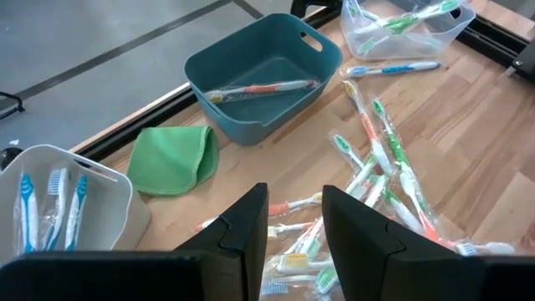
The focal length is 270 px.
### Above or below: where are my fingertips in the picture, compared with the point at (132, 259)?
Above.

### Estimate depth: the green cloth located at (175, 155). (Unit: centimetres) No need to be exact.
36

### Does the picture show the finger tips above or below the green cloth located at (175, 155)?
Below.

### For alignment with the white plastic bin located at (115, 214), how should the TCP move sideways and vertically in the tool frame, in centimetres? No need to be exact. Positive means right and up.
(-20, -13)

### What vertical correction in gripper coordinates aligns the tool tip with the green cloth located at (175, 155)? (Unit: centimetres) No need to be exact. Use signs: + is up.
-7

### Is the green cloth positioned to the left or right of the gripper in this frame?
left

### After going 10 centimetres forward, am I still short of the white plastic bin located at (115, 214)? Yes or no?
Yes.

